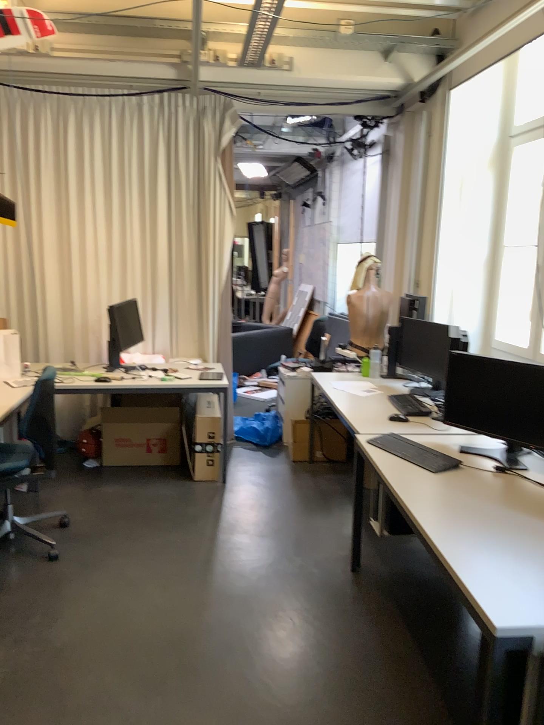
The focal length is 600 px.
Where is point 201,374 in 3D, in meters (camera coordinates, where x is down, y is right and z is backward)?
(0.15, -0.56, -4.82)

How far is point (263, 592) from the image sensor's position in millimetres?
2939

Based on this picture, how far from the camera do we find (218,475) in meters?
4.45

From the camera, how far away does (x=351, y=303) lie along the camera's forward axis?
193 inches

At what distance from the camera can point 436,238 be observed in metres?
4.62

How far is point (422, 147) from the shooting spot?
453 centimetres

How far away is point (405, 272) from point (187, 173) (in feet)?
6.36

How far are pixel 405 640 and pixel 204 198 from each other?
3.58m

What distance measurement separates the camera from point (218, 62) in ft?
13.4

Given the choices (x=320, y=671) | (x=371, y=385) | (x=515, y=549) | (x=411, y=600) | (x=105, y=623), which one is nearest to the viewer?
(x=515, y=549)

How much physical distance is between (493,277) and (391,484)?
8.98 ft

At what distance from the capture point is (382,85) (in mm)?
4398

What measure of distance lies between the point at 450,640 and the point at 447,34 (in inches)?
155

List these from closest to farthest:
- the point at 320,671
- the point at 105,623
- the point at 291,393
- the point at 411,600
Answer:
the point at 320,671
the point at 105,623
the point at 411,600
the point at 291,393

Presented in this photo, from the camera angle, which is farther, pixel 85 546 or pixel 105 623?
pixel 85 546

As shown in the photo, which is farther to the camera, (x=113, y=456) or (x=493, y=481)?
(x=113, y=456)

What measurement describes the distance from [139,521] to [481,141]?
11.9ft

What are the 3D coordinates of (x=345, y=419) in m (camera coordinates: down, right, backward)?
(0.37, 0.43, -3.49)

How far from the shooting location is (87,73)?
4078mm

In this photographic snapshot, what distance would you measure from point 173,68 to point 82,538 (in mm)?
3111

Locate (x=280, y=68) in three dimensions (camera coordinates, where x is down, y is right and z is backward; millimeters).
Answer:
(-1974, 66, -4156)

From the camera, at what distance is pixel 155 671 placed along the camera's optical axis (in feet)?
7.78

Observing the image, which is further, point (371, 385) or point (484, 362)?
point (371, 385)
